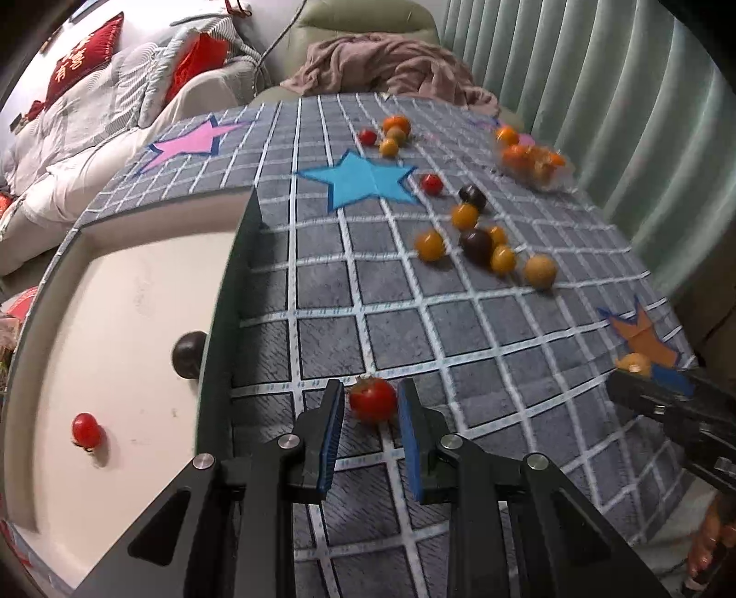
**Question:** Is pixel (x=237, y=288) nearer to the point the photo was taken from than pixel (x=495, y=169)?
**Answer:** yes

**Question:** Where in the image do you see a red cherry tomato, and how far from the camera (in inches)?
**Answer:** (x=373, y=399), 5 in

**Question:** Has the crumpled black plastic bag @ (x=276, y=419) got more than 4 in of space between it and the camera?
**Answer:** not in frame

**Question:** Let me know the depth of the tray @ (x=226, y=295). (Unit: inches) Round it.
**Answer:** ~5 in

